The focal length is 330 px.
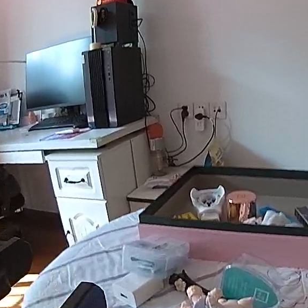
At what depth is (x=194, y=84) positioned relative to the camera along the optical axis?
1.63 meters

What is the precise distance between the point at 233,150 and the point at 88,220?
2.535ft

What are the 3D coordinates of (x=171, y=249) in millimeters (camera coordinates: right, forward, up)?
(19, 392, -114)

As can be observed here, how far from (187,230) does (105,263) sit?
12.8 centimetres

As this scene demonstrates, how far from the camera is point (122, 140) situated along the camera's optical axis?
1.46m

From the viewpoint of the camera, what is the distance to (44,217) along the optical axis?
2.40 metres

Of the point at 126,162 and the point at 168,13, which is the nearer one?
the point at 126,162

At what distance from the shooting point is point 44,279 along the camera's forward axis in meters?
0.42

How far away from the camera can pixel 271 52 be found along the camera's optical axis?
4.679 feet

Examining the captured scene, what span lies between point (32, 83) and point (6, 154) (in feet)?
1.74

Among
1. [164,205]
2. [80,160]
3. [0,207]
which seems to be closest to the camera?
[164,205]

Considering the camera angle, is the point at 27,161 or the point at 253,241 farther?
the point at 27,161

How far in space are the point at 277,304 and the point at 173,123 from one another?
144.0cm

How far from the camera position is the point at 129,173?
1509 millimetres

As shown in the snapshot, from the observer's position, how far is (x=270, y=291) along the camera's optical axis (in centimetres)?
30.1

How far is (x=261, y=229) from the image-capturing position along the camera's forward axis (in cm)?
38.7

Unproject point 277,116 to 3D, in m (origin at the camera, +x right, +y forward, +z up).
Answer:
(0.568, 1.482, 0.183)

